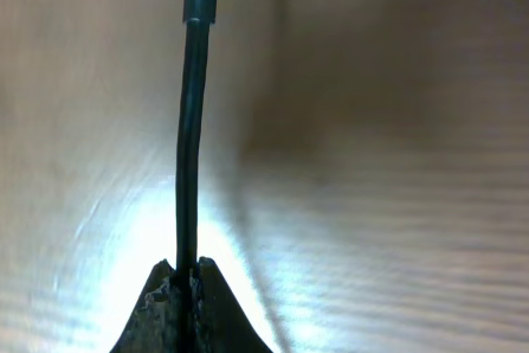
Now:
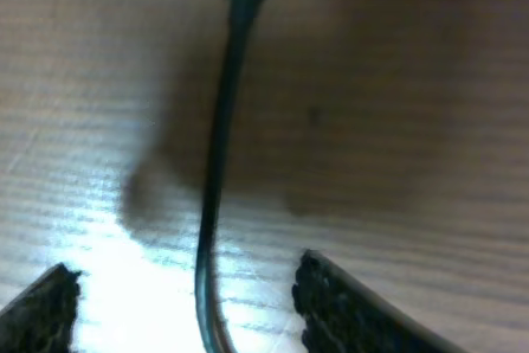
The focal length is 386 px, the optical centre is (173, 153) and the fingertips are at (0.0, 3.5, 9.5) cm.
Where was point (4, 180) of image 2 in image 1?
[72, 243]
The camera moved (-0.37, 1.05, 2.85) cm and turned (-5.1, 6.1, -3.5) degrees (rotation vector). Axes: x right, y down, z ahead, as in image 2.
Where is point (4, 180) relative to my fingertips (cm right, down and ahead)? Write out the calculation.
Match in image 1: (72, 243)
Lens distortion: small
With the camera's turn undone = (72, 243) rotated by (5.1, -6.1, 3.5) degrees = (24, 202)
Parallax in y = 202 - 180 = 22 px
Pixels from centre = 202 - 153 = 49 px
Depth = (focal length × move down - pixels from centre × move ahead) / parallax = (386 × 1.05 - 49 × 2.85) / 22 = (405.3 - 139.65) / 22 = 265.65 / 22 = 12.1 cm
Right of the camera = (x - centre x) × depth / focal length = (4 - 173) × 12.1 / 386 = -5.3 cm
Down from the camera = (y - centre y) × depth / focal length = (180 - 153) × 12.1 / 386 = 0.8 cm
Offset = (right, down, depth) - fingertips = (-5.3, 0.8, 12.1) - (0.0, 3.5, 9.5) = (-5.3, -2.7, 2.6) cm
Between the fingers? no
